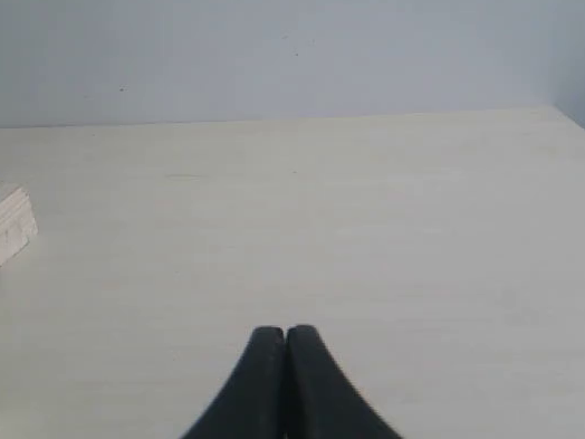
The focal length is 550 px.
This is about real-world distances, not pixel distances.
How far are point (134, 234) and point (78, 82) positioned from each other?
267 mm

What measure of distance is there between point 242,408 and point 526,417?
293 millimetres

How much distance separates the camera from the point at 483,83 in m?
0.70

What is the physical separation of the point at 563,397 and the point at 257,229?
0.26m

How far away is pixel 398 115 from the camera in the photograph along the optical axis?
70.5 cm

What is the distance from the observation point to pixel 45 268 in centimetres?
43.5

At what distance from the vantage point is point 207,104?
0.67m

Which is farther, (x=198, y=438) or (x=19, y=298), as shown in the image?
(x=19, y=298)

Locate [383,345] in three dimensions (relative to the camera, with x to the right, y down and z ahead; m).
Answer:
(0.060, 0.084, 0.370)

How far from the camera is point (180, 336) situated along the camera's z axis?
0.37 meters

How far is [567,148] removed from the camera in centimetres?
63.1

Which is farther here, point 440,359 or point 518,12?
point 518,12

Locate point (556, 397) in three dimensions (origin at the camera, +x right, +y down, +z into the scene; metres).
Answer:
(0.158, 0.106, 0.337)

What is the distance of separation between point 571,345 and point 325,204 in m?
0.23

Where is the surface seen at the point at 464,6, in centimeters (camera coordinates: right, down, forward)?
(19.8, -24.6, 64.2)

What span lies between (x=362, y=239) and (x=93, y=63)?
386 millimetres

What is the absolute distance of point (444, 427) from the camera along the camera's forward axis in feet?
1.04

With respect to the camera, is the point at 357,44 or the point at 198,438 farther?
the point at 357,44

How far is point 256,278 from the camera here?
42.6 centimetres

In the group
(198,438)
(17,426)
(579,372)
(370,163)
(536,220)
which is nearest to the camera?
(198,438)

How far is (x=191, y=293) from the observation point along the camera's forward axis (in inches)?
16.19

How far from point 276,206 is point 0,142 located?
13.61 inches

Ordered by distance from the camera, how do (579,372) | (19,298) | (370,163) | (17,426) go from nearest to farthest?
(17,426) < (579,372) < (19,298) < (370,163)
